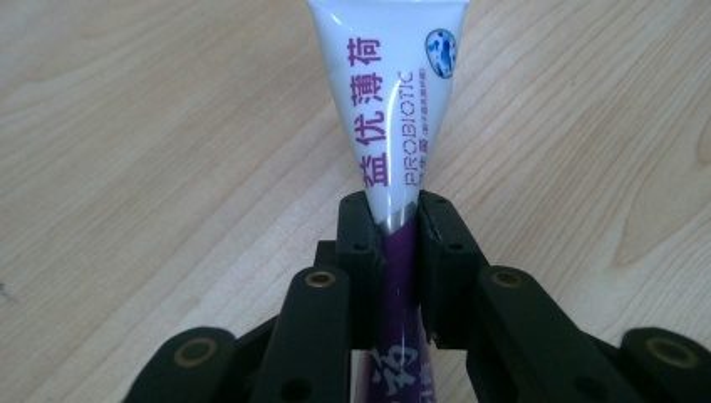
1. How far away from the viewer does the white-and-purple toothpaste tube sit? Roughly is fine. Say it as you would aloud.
eighty-six millimetres
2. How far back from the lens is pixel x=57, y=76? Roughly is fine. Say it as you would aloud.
one hundred sixty millimetres
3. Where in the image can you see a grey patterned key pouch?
grey patterned key pouch not visible
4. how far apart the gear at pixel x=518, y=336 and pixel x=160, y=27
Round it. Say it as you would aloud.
not in the image
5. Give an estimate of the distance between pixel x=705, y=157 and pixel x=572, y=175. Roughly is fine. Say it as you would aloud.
fifty-five millimetres
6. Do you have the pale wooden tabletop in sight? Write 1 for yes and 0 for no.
1
